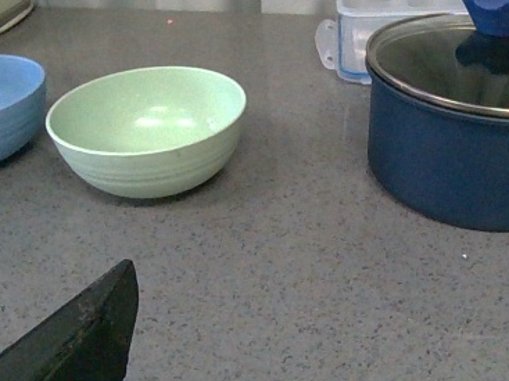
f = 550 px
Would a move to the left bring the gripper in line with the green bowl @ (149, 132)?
Yep.

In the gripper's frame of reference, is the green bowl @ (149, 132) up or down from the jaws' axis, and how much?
Down: 132 millimeters.

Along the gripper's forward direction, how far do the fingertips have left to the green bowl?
303 millimeters.

